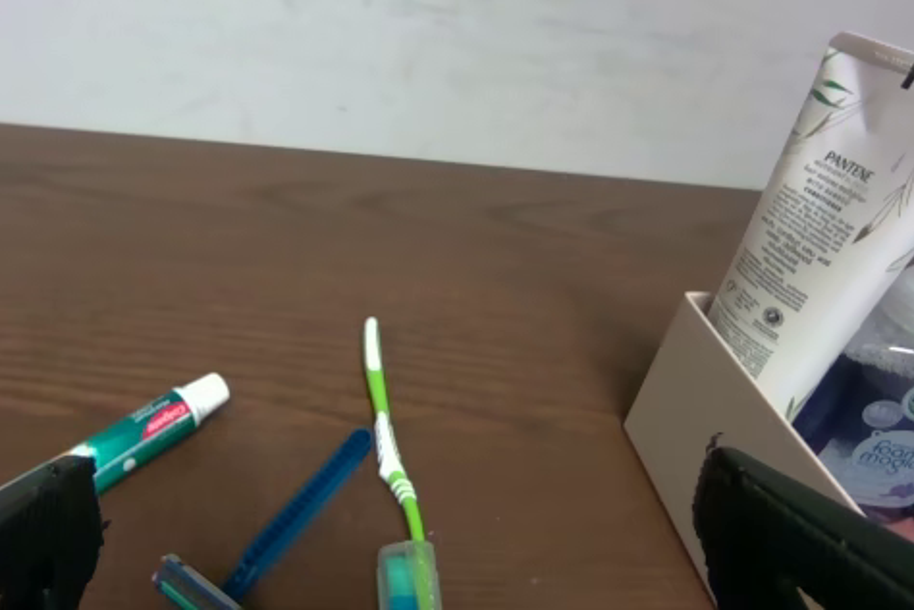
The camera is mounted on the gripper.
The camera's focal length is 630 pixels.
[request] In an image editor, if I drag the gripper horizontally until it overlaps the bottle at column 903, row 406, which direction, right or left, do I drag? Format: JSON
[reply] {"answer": "right"}
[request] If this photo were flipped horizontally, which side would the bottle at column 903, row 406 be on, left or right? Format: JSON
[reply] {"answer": "left"}
